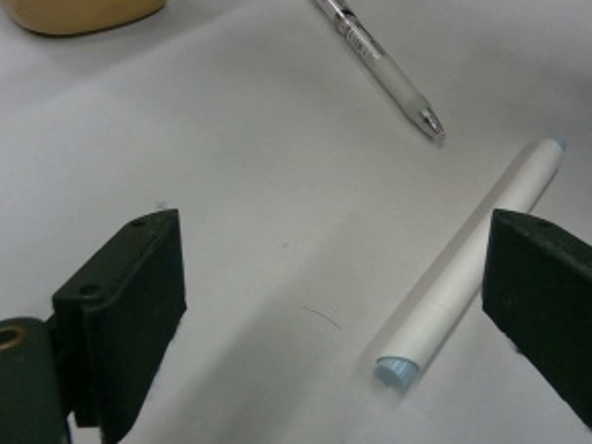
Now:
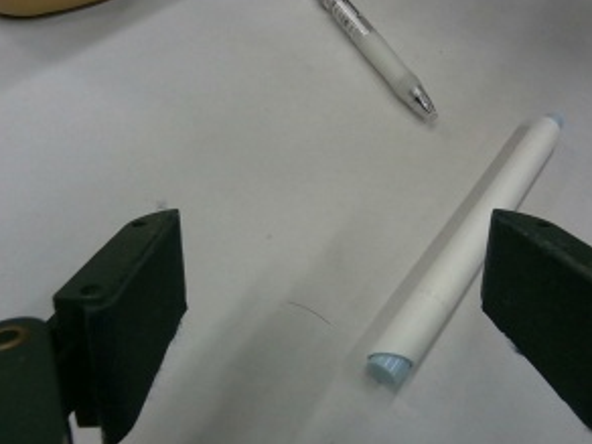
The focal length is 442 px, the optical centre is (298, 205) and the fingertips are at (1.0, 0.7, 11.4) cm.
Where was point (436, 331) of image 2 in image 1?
[443, 337]
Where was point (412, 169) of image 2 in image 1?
[421, 185]
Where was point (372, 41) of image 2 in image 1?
[384, 65]
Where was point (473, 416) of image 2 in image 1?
[476, 420]
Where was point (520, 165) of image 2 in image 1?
[525, 183]
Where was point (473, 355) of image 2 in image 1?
[477, 361]
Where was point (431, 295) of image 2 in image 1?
[438, 304]
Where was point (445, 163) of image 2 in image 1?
[452, 180]
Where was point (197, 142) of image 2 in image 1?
[216, 155]
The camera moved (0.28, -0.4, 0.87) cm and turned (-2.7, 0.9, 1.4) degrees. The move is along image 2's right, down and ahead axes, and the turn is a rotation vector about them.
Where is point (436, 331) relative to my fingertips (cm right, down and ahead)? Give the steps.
Same point in image 1: (443, 337)
Lens distortion: small
Without the rotation = (443, 337) rotated by (2.7, -0.9, -1.4) degrees = (436, 311)
Shift in y = 311 − 331 = -20 px
Pixels from centre = 311 − 205 = 106 px
Depth = (focal length × move down − pixels from centre × move ahead) / shift = (442 × (-0.4) − 106 × 0.87) / (-20) = (-176.8 − 92.22) / (-20) = -269.02 / (-20) = 13.5 cm
Right of the camera = (x − centre x) × depth / focal length = (436 − 298) × 13.5 / 442 = 4.2 cm
Down from the camera = (y − centre y) × depth / focal length = (331 − 205) × 13.5 / 442 = 3.8 cm
From the fingertips = (right, down, depth) − fingertips = (4.2, 3.8, 13.5) − (1.0, 0.7, 11.4) = (3.2, 3.1, 2.1) cm
Would closing now pinch that exact spot? no
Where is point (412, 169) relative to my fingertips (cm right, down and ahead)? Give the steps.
Same point in image 1: (421, 185)
Lens distortion: small
Without the rotation = (421, 185) rotated by (2.7, -0.9, -1.4) degrees = (413, 161)
Shift in y = 161 − 169 = -8 px, too small to triangulate
Depth by eye ≈ 18.1 cm
Right of the camera = (x − centre x) × depth / focal length = (412 − 298) × 18.1 / 442 = 4.7 cm
Down from the camera = (y − centre y) × depth / focal length = (169 − 205) × 18.1 / 442 = -1.5 cm
From the fingertips = (right, down, depth) − fingertips = (4.7, -1.5, 18.1) − (1.0, 0.7, 11.4) = (3.7, -2.2, 6.7) cm
Would closing now pinch that exact spot? no
